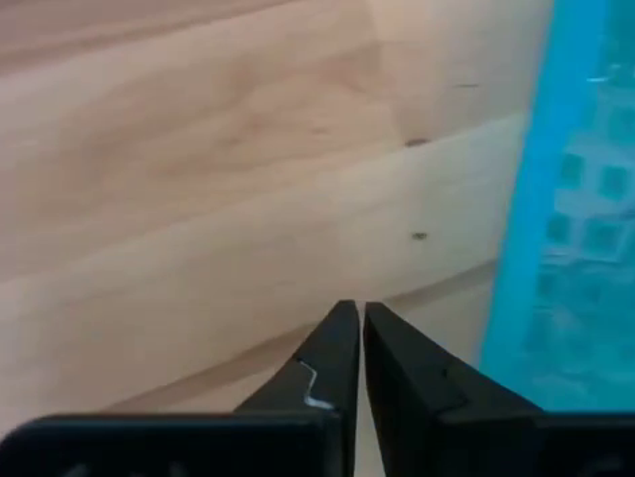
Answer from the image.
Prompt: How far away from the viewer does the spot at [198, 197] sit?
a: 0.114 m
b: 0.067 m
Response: a

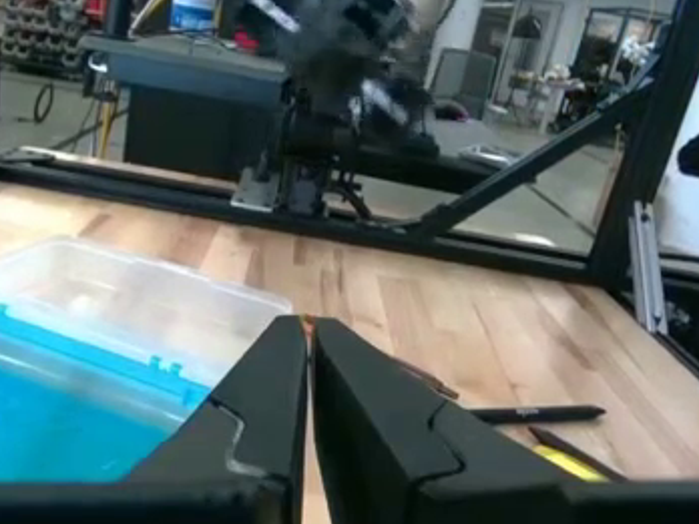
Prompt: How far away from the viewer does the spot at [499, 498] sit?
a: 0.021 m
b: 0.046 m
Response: b

